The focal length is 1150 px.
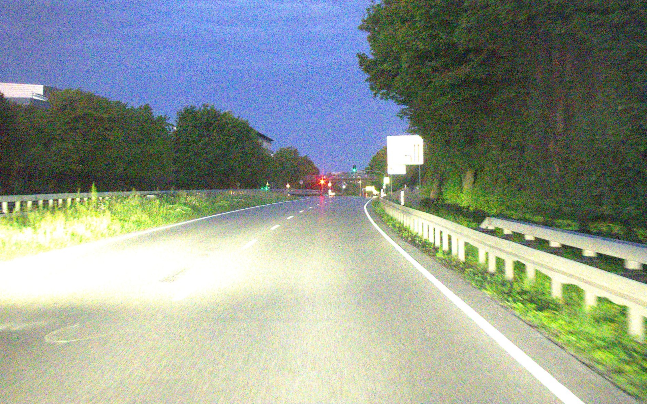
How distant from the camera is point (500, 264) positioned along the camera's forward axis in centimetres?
2137

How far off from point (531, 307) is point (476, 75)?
17.7 meters

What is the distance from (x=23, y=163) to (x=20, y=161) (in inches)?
10.8

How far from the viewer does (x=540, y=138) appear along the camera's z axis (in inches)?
1107

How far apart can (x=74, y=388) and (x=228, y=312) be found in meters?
5.07

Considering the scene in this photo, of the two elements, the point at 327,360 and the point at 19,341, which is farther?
the point at 19,341

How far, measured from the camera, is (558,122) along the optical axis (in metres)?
25.3

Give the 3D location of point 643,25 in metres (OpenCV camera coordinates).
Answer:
(5.22, -2.79, 18.73)

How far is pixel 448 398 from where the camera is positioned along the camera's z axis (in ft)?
26.8

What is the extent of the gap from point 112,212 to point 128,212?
3.66 feet

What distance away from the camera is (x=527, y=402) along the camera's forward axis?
26.1ft

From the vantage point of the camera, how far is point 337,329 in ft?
38.8

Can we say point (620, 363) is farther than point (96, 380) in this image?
Yes

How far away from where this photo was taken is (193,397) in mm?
8114

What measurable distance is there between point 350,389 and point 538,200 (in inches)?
803

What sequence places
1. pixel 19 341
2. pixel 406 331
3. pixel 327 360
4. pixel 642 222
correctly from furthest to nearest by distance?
1. pixel 642 222
2. pixel 406 331
3. pixel 19 341
4. pixel 327 360

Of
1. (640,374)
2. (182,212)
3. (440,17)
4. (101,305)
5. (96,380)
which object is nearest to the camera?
(96,380)

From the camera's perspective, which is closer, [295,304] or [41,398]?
[41,398]

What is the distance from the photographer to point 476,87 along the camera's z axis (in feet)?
100

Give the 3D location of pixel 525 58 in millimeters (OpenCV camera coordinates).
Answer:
(5148, -3489, 29079)

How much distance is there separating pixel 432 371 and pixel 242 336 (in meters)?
2.56

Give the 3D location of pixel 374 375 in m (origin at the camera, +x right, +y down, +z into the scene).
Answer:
(0.41, 1.38, 9.00)

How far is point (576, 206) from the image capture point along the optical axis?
915 inches
